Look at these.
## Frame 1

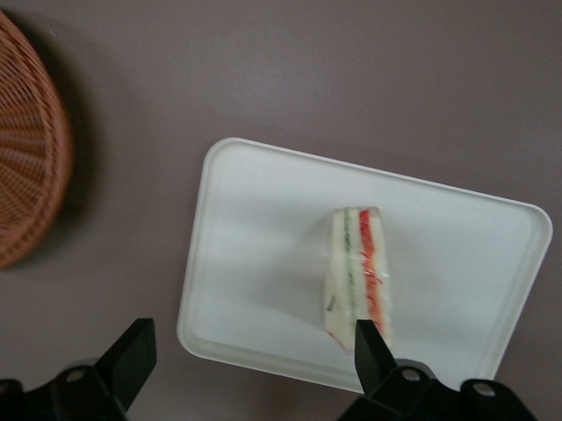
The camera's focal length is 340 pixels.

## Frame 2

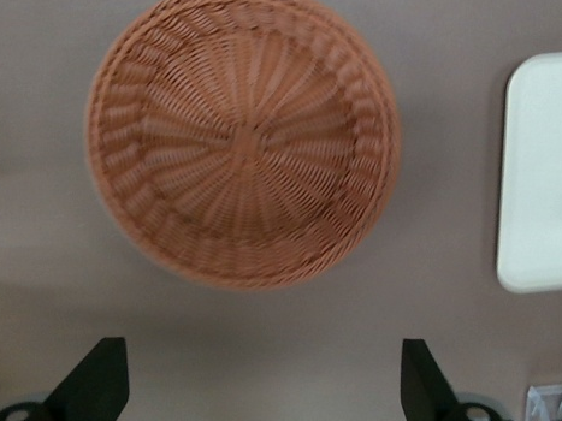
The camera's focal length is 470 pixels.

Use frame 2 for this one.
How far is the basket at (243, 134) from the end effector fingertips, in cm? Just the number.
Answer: 33.5
